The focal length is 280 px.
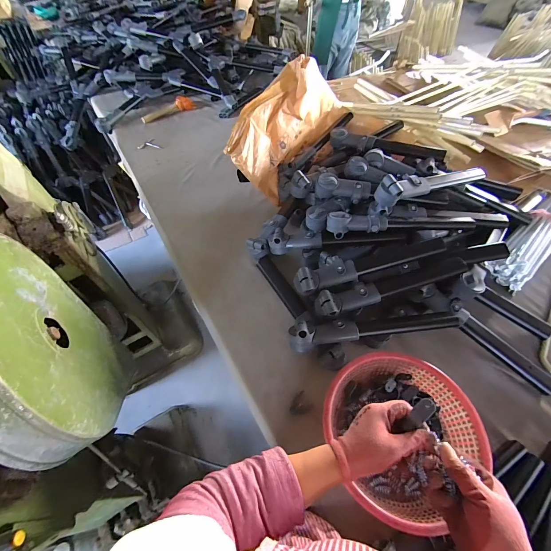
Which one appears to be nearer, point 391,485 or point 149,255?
point 391,485

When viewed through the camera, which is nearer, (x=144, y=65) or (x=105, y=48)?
(x=144, y=65)

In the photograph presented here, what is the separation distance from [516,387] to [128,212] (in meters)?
2.326

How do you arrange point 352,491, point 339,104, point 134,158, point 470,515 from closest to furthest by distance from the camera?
point 470,515 < point 352,491 < point 339,104 < point 134,158

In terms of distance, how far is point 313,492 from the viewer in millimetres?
350

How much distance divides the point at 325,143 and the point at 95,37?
6.510 feet

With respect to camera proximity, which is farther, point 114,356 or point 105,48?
point 105,48

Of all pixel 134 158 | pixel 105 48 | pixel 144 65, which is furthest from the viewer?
pixel 105 48

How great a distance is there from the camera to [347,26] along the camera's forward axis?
2.119 m

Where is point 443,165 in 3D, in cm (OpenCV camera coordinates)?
(55.9, -36.4, 93.1)

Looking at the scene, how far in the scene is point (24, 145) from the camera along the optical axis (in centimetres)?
170.4

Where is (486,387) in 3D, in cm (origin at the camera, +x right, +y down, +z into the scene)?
(51.3, 27.2, 68.3)

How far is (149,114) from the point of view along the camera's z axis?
1.515m

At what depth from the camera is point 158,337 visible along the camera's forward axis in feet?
4.486

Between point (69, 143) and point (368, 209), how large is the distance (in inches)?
68.81

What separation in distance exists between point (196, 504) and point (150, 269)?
158.9 centimetres

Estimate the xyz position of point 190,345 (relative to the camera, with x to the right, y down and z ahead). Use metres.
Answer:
(-0.453, 0.373, 1.496)

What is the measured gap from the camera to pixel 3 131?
166.9 centimetres

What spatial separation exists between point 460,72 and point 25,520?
2.139 metres

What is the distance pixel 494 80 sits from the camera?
127.8 cm

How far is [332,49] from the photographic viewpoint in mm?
2220

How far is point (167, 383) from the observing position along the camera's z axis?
141.7 cm

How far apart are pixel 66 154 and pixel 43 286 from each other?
172.7 centimetres
